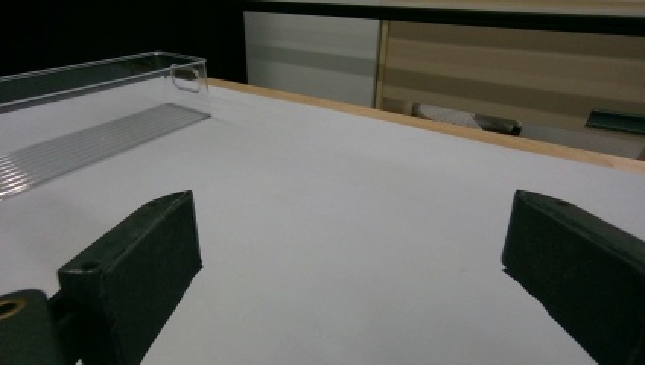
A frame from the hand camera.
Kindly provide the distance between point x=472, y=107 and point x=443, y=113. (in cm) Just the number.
54.7

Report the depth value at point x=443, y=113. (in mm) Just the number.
1918

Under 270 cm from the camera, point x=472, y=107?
yes

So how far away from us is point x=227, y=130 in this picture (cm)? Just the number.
40.9

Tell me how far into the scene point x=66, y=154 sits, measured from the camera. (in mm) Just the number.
327

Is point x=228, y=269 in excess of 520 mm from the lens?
no

